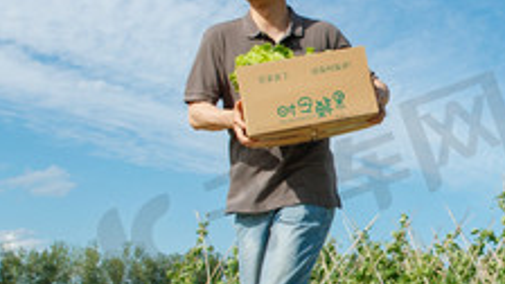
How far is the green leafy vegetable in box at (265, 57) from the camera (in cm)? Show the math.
Edge pixels: (233, 86), (312, 48)
Real size ~ 34.2 cm
Size in pixels = sqrt((312 - 233)**2 + (86 - 48)**2) = 88 px
Focal length ~ 740 px
Distance from the camera = focal length * real size / size in pixels = 740 * 34.2 / 88 = 287.6 cm
